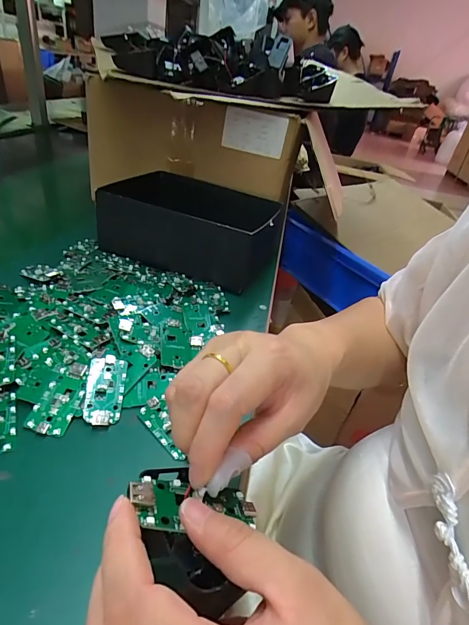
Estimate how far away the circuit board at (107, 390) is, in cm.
31.4
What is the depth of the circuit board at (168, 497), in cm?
17.5
